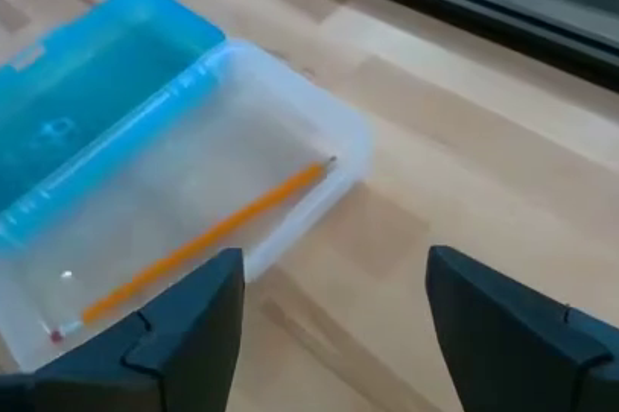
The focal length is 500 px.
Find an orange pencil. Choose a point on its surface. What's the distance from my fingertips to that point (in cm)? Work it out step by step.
Where the fingertips would meet: pixel (347, 275), depth ≈ 10.9 cm
Orange pencil: pixel (314, 171), depth ≈ 30.6 cm
Forward = object depth - fingertip depth = 30.6 - 10.9 = 19.7 cm
Right of the fingertips ≈ -0.2 cm
Down from the fingertips ≈ -3.0 cm
Distance = sqrt(forward^2 + right^2 + down^2) = sqrt(19.7^2 + (-0.2)^2 + (-3.0)^2) = 19.9 cm
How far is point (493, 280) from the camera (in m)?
0.087
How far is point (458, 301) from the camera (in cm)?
9.1
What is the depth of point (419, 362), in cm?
23.7
